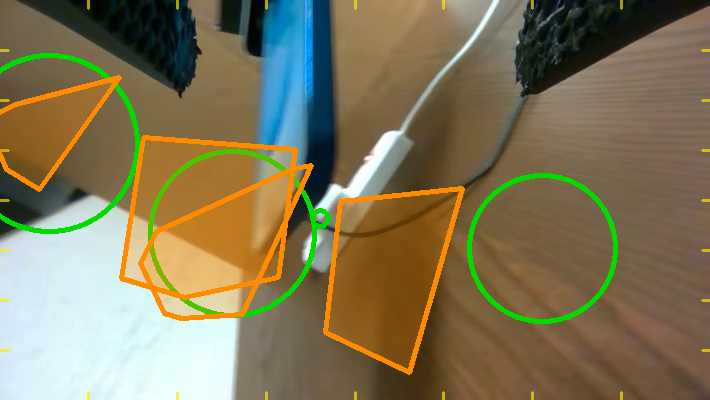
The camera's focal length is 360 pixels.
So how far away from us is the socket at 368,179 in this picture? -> roughly 0.455 m
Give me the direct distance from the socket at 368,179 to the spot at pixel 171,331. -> roughly 0.371 m
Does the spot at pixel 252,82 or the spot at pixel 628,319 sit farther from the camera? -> the spot at pixel 252,82
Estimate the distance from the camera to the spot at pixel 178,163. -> roughly 0.776 m
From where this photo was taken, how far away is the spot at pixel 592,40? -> roughly 0.070 m
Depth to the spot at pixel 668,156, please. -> roughly 0.187 m
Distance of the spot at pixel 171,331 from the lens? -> roughly 0.530 m
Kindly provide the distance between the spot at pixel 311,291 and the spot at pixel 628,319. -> roughly 0.362 m
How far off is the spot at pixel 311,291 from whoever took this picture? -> roughly 0.469 m
